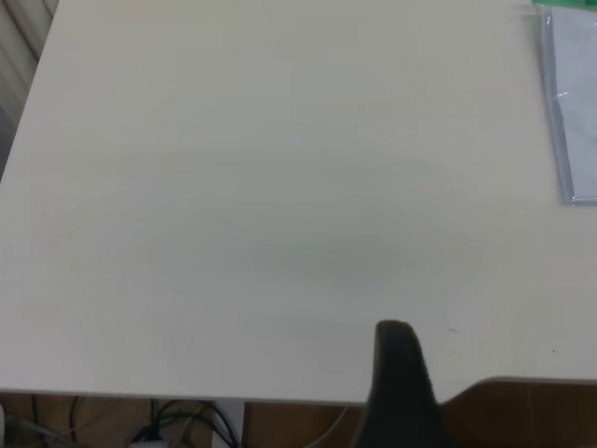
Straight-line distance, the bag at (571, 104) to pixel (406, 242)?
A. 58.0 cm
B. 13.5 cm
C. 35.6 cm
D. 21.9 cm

D. 21.9 cm

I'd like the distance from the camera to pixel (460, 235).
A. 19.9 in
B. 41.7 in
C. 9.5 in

A. 19.9 in

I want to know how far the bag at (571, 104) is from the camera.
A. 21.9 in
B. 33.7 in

A. 21.9 in

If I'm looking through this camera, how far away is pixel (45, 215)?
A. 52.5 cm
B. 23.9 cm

A. 52.5 cm

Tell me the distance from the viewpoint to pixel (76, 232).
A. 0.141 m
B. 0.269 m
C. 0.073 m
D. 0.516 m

D. 0.516 m

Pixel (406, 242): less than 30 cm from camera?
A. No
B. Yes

A. No

